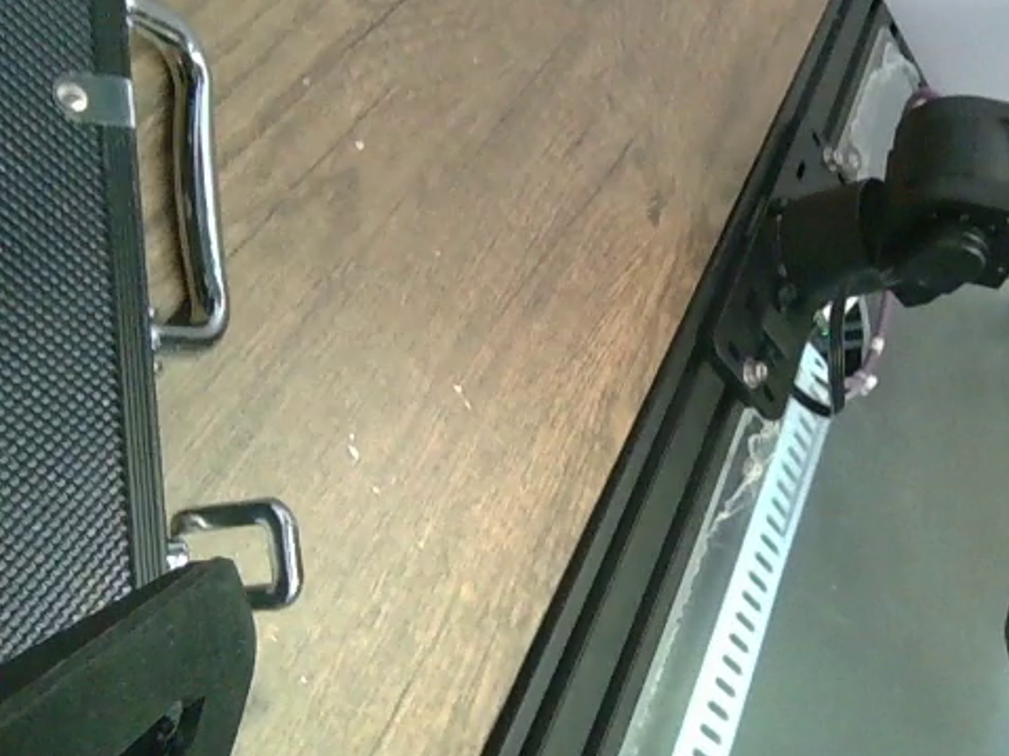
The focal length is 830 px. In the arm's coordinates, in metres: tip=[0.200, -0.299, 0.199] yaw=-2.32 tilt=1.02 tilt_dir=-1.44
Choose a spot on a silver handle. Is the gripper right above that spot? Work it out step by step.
Silver handle: at (192, 329)
Going straight down, the gripper lands at: (131, 570)
Gap right in the picture ≈ 0.004 m
Gap up in the picture ≈ 0.068 m
Picture right, in the arm's axes = (cos(yaw), sin(yaw)) = (cos(-2.32), sin(-2.32)) = (-0.681, -0.732)
Picture up, in the arm's axes = (-sin(yaw), cos(yaw)) = (0.732, -0.681)
Move = gap right × picture right + gap up × picture up = 0.004 × (-0.681, -0.732) + 0.068 × (0.732, -0.681) = (0.047, -0.049) m
Goal = tip + move = (0.200, -0.299) + (0.047, -0.049) = (0.247, -0.348) m
Distance to move = √(0.047² + (-0.049)²) = 0.068 m
Lined up (within 0.02 m)? 0.068 ≥ 0.02, so no
